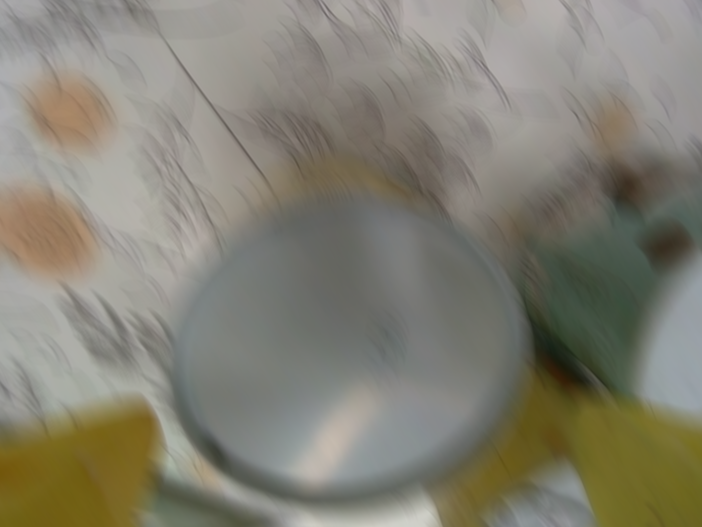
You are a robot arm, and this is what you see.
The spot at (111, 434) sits 79 millimeters from the camera.
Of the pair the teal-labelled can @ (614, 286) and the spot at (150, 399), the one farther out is the spot at (150, 399).
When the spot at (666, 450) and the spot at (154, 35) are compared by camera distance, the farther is the spot at (154, 35).
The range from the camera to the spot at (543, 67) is 132 millimeters.
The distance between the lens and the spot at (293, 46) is 123 millimeters.
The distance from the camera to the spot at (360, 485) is 99 millimeters.
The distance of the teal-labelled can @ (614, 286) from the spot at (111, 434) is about 118 millimeters.
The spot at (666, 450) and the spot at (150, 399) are 153 millimeters apart.
